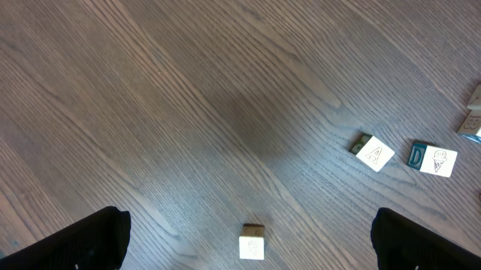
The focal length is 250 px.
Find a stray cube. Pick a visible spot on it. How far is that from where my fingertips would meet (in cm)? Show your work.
Where the fingertips would meet: pixel (239, 221), depth: about 9.5 cm
Stray cube: pixel (251, 238), depth: about 30.1 cm
Forward = object depth - fingertip depth = 30.1 - 9.5 = 20.6 cm
Right of the fingertips: about 1.3 cm
Down from the fingertips: about 9.4 cm
Straight-line distance = sqrt(forward^2 + right^2 + down^2) = sqrt(20.6^2 + 1.3^2 + 9.4^2) = 22.7 cm
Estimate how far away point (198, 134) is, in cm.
32.8
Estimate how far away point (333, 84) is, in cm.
29.6
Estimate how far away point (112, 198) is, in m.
0.358
